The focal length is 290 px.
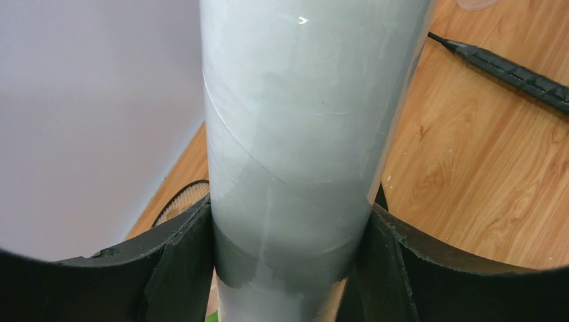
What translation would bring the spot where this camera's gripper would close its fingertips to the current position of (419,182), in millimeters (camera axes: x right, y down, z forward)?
(159, 6, 203)

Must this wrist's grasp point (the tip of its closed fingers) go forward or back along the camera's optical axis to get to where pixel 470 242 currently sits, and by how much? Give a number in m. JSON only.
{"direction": "forward", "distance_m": 0.146}

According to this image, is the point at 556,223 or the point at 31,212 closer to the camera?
the point at 556,223

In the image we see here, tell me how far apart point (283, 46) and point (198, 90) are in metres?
0.692

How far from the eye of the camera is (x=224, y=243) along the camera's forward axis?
10.9 centimetres

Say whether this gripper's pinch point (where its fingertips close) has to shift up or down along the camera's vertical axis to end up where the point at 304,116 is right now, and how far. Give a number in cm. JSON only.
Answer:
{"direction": "up", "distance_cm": 3.0}

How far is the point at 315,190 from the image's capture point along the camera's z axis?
8.8 cm

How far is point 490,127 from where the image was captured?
13.15 inches

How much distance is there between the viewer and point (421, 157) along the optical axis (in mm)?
364

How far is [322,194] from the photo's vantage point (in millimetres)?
89

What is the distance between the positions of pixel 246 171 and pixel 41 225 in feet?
2.364

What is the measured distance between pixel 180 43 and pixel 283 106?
2.202ft

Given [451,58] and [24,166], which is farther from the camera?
[24,166]

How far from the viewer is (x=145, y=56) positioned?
614 mm

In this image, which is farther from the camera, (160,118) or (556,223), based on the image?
(160,118)

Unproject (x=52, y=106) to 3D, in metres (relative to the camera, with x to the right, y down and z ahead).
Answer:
(-0.450, -0.108, 0.543)

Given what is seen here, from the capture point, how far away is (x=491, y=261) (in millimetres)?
72

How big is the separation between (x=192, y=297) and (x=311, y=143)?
6.5cm

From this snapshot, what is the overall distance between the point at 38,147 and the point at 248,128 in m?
0.662

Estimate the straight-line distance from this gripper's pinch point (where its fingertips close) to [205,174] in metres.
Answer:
0.494

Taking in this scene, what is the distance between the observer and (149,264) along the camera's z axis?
67mm

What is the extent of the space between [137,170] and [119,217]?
0.398 feet

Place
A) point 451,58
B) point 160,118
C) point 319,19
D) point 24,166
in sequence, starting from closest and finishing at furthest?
point 319,19, point 451,58, point 24,166, point 160,118

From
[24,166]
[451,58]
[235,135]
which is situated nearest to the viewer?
[235,135]

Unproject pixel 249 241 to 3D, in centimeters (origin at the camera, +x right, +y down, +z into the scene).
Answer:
(-1.4, 2.7, 10.1)

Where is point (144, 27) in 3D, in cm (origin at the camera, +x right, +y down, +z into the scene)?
(-30.1, -28.3, 59.4)

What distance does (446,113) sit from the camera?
0.372 meters
